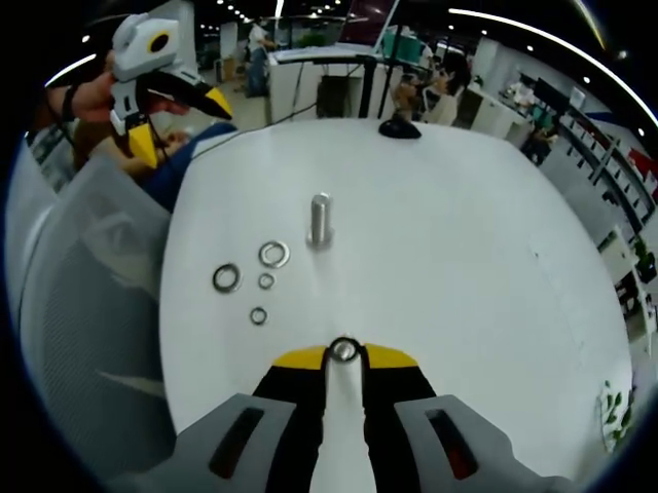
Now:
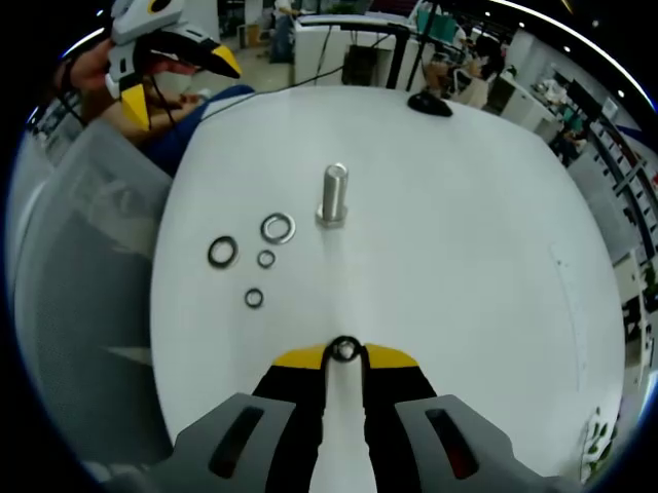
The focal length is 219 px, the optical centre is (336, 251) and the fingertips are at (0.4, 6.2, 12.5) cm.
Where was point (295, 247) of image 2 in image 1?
[291, 269]
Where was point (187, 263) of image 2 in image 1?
[193, 290]
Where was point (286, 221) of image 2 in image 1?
[280, 247]
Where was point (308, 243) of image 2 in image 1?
[302, 265]
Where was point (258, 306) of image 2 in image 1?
[262, 323]
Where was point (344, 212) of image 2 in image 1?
[332, 233]
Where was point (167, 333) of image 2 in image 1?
[177, 354]
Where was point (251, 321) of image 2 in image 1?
[256, 337]
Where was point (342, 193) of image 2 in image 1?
[328, 217]
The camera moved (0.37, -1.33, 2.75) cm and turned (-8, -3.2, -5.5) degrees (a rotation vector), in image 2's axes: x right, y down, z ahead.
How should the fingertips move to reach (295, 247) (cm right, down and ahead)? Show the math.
In image 1: (291, 269)
Lens distortion: too large to triangulate
Depth ≈ 20.6 cm
Right of the camera = (x - centre x) * depth / focal length = (295 - 336) * 20.6 / 219 = -3.9 cm
Down from the camera = (y - centre y) * depth / focal length = (247 - 251) * 20.6 / 219 = -0.4 cm
From the fingertips = (right, down, depth) - fingertips = (-3.9, -0.4, 20.6) - (0.4, 6.2, 12.5) = (-4.3, -6.6, 8.1) cm
Between the fingers? no
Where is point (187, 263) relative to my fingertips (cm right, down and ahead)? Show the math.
In image 1: (193, 290)
Lens distortion: noticeable, but triangulation still works here
Corrected for the turn = (193, 290) rotated by (8, 3.2, 5.5) degrees = (210, 246)
Parallax in x = 210 - 187 = 23 px
Pixels from centre = 210 - 336 = -126 px
Depth = (focal length * move right - pixels from centre * move ahead) / parallax = (219 * 0.37 - (-126) * 2.75) / 23 = (81.03 - (-346.5)) / 23 = 427.53 / 23 = 18.6 cm
Right of the camera ≈ -15.2 cm
Down from the camera ≈ 1.2 cm
From the fingertips = (right, down, depth) - fingertips = (-15.2, 1.2, 18.6) - (0.4, 6.2, 12.5) = (-15.6, -5.0, 6.1) cm
Between the fingers? no
